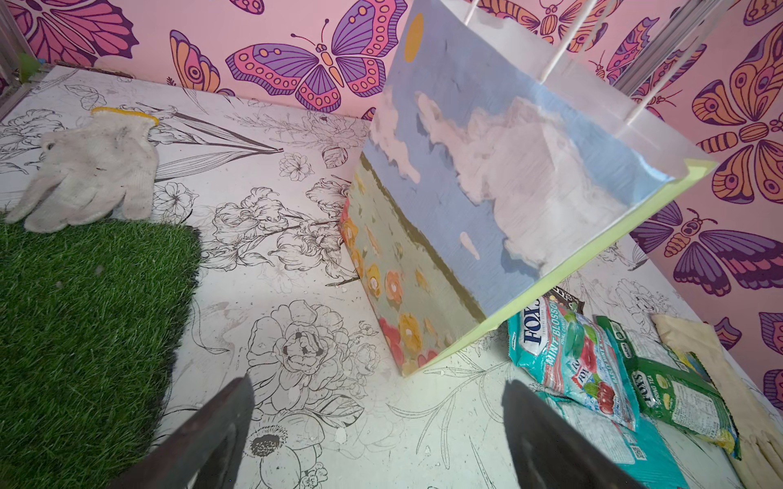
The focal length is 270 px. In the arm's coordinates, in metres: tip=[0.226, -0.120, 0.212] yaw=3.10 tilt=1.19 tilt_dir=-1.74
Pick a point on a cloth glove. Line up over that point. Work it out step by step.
Cloth glove: pixel (99, 165)
Spot straight below the gripper: (310, 452)
Gap right in the image: about -0.296 m
Gap up in the image: about 0.260 m
Image right, in the arm's axes = (cos(yaw), sin(yaw)) = (cos(3.10), sin(3.10)) = (-0.999, 0.042)
Image up, in the arm's axes = (-sin(yaw), cos(yaw)) = (-0.042, -0.999)
Move = gap right * image right + gap up * image up = -0.296 * (-0.999, 0.042) + 0.260 * (-0.042, -0.999) = (0.285, -0.272) m
Target = tip + move = (0.226, -0.120) + (0.285, -0.272) = (0.511, -0.392) m
Distance to move = sqrt(0.285^2 + (-0.272)^2) = 0.394 m
Already lined up (within 0.02 m)? 0.394 >= 0.02, so no
